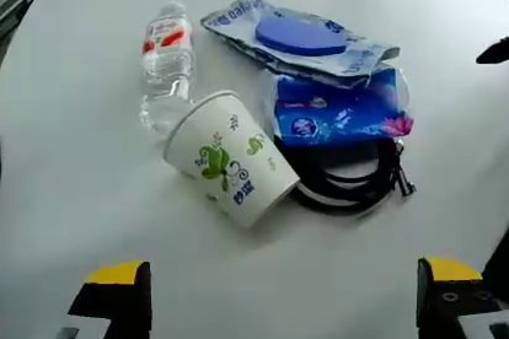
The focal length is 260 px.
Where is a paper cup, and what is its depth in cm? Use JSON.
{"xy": [218, 145], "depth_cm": 16.3}
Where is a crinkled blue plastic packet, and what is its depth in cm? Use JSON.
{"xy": [348, 69], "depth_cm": 21.1}
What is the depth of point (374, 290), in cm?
18.0
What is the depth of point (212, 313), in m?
0.162
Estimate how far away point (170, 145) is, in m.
0.170
